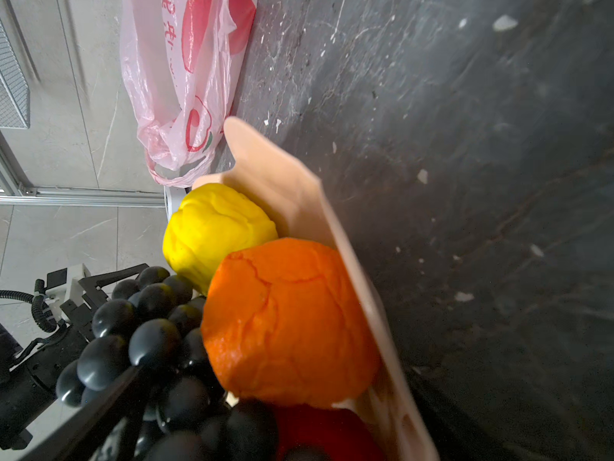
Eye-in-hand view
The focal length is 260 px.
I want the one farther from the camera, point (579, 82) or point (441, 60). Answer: point (441, 60)
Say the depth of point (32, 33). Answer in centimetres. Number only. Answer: 38.3
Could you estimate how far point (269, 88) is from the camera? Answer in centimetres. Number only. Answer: 23.7
